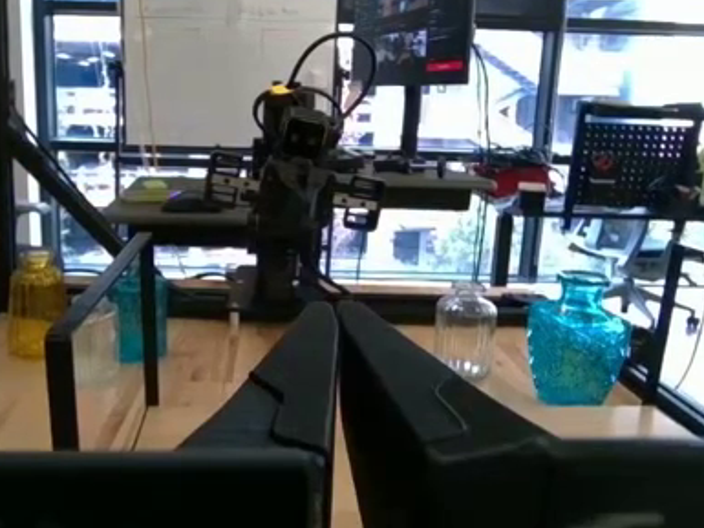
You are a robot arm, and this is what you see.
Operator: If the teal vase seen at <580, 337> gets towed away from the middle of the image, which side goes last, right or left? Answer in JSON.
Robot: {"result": "left"}
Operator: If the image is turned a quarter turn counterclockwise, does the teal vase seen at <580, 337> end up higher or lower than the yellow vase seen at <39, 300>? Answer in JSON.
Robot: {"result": "higher"}
